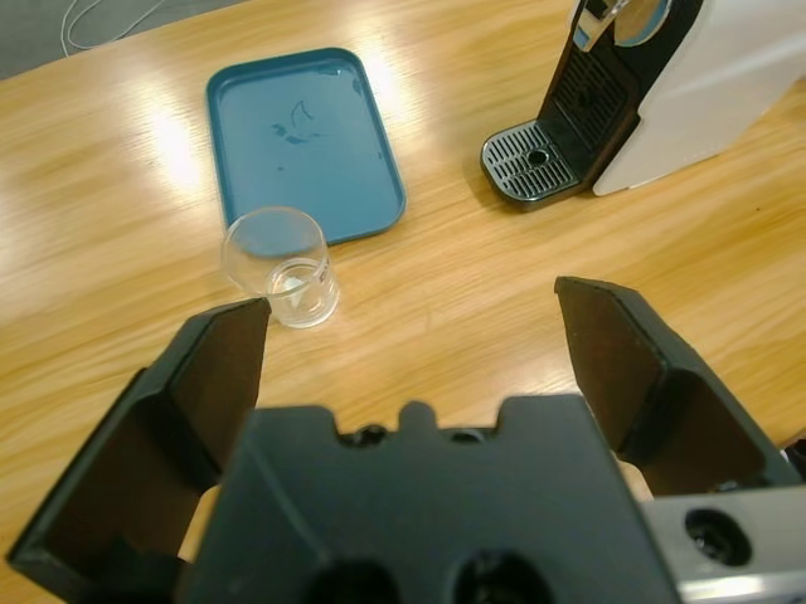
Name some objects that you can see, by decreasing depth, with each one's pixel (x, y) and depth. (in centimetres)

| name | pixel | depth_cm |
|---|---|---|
| white cable | [66, 30] | 145.9 |
| blue tray | [305, 132] | 39.2 |
| clear glass cup | [278, 254] | 33.8 |
| white black coffee machine | [640, 92] | 25.8 |

